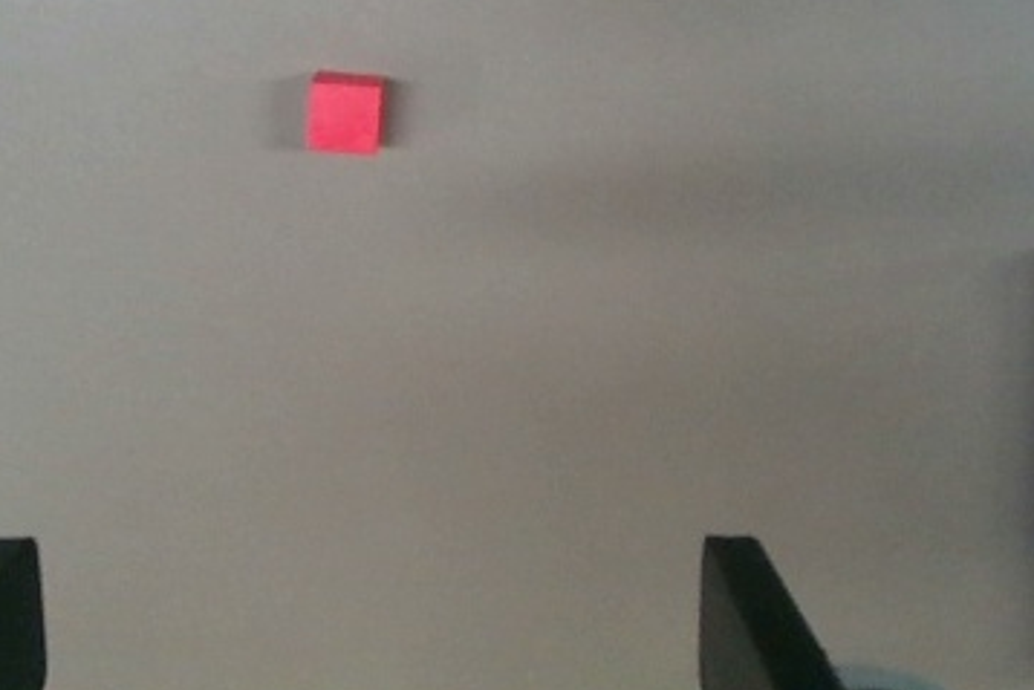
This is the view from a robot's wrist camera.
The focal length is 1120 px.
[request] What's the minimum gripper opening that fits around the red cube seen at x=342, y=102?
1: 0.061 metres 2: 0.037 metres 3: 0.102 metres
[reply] 2
